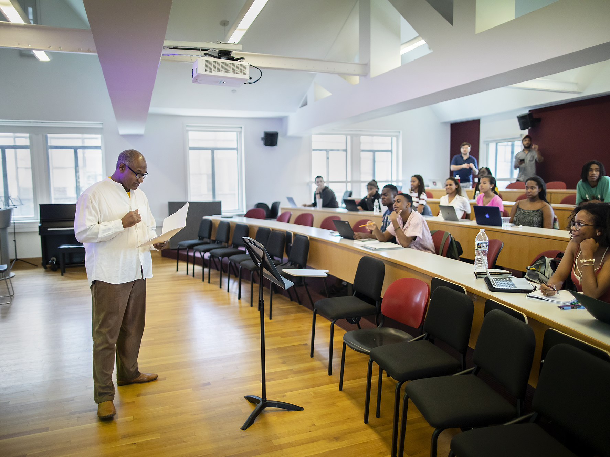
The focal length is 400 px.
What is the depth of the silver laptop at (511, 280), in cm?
235.4
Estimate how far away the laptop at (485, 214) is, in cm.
465.6
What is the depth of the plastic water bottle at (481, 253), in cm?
285.7
